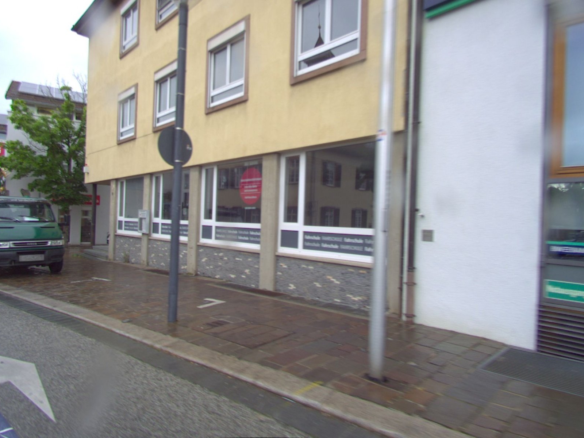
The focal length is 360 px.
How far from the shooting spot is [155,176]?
11.9 meters

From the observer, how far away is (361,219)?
45.4 ft

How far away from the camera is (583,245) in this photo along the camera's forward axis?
410 cm

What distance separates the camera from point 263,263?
26.0 ft

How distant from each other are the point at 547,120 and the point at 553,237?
4.09 feet

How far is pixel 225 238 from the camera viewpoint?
908cm

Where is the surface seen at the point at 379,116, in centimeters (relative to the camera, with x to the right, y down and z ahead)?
(79, -90, 337)

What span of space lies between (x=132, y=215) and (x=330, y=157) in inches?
370

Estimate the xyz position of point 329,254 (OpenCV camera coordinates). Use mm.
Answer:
(703, 641, 6892)

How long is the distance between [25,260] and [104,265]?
11.9 feet

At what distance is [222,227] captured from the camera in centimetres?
925

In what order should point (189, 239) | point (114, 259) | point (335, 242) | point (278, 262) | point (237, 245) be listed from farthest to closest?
point (114, 259)
point (189, 239)
point (237, 245)
point (278, 262)
point (335, 242)

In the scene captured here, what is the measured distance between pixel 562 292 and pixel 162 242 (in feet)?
32.8

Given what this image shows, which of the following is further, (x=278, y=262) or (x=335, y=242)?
(x=278, y=262)

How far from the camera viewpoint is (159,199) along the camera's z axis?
457 inches

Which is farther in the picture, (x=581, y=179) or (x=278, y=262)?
(x=278, y=262)

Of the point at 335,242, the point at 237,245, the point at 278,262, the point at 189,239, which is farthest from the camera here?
the point at 189,239

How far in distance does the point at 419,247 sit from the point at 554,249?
1508 millimetres

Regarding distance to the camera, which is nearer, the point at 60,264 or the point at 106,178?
the point at 60,264

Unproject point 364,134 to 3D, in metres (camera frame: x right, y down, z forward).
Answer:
(1.20, -1.37, 6.21)

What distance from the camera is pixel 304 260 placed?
23.8 ft

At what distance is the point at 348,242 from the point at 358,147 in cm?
236

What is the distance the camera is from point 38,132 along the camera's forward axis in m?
20.2
